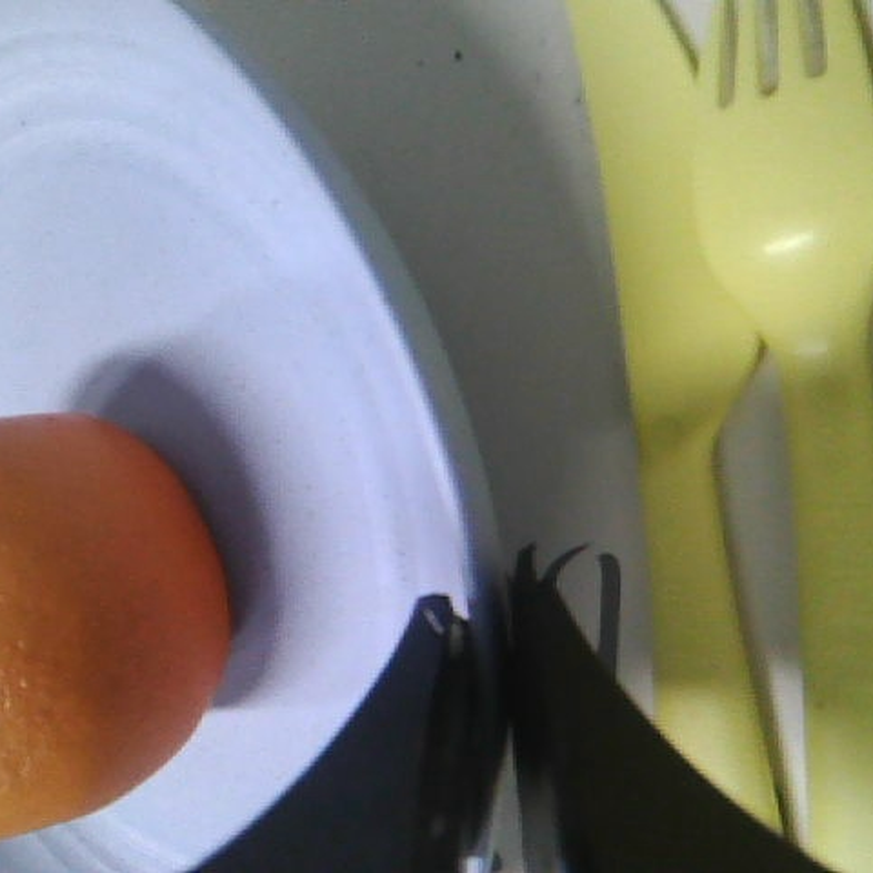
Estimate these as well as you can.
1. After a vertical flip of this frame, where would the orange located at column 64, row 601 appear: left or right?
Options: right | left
left
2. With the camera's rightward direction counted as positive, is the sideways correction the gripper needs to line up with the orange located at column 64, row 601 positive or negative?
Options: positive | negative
negative
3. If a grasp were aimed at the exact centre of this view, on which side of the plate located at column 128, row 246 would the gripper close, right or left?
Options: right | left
right
